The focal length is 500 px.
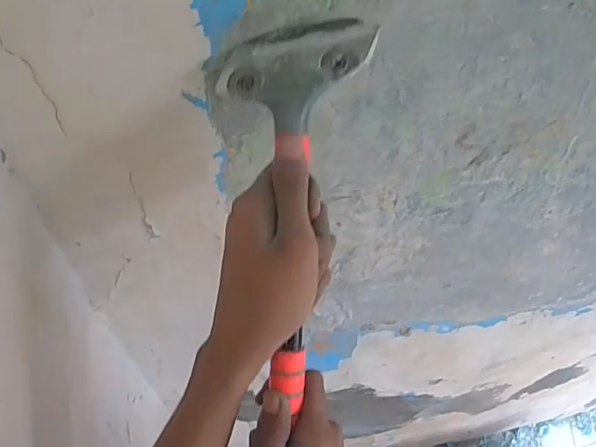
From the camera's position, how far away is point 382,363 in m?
0.772

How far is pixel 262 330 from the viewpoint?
0.273m

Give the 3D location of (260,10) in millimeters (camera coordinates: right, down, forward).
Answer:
(-20, -133, 289)

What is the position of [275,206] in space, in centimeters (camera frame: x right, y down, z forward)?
(-1.3, -1.0, 28.6)

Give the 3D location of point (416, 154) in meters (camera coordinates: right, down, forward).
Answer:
(0.101, -0.059, 0.409)

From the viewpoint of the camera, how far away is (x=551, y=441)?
1.513m

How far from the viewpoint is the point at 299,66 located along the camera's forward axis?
292 mm

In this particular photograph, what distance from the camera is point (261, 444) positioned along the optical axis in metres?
0.310

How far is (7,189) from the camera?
34.4 cm

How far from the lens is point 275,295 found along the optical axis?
27.2 centimetres

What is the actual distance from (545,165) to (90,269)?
47.3 centimetres

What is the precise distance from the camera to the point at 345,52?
0.936ft

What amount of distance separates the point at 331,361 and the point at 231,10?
577mm

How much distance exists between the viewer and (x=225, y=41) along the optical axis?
11.99 inches
